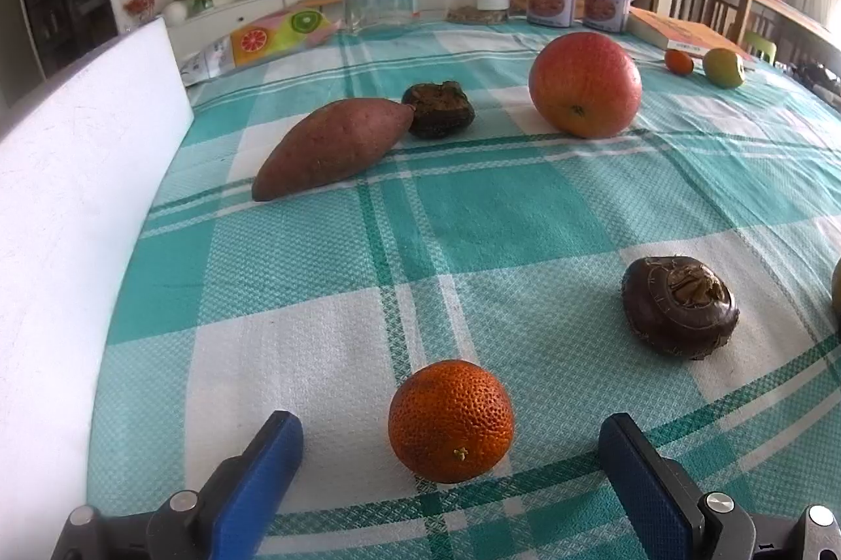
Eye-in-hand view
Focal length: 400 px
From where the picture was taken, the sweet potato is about 17.1 cm away.
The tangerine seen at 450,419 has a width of 3.1 cm.
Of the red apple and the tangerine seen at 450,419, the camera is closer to the tangerine.
